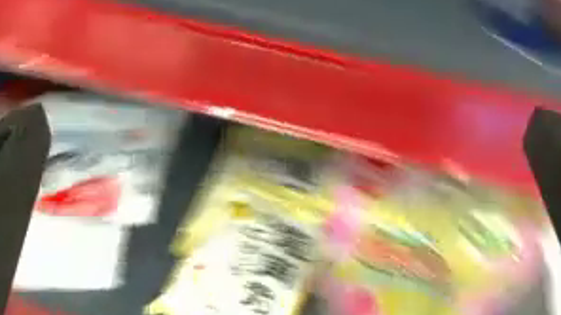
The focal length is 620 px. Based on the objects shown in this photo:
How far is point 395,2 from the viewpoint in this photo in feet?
0.864

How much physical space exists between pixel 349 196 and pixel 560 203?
1.331 feet

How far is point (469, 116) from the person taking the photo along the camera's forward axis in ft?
0.836

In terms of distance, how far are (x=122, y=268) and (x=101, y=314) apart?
50 mm

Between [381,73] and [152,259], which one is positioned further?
[152,259]

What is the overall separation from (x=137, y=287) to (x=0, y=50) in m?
0.387

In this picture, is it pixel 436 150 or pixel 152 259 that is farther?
pixel 152 259

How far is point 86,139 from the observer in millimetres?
675

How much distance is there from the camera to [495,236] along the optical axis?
49.1 cm

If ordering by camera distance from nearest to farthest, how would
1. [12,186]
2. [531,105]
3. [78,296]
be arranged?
[12,186] → [531,105] → [78,296]

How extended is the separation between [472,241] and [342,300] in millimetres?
140

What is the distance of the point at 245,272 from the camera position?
0.616 m

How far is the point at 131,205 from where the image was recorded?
25.84 inches

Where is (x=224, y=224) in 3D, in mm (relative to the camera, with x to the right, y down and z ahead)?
(-59, 69, 641)

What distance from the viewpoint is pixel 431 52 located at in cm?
24.9

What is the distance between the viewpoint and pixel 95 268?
0.621 meters

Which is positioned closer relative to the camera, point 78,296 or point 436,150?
point 436,150

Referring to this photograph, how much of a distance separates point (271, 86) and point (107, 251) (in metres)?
0.427

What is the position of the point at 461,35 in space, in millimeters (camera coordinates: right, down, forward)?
(71, -48, 252)

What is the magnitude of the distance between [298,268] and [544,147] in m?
0.518

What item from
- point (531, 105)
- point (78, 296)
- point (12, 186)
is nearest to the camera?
point (12, 186)

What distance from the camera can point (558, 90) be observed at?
0.244 metres

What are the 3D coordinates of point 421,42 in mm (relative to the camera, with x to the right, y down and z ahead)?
(55, -45, 249)
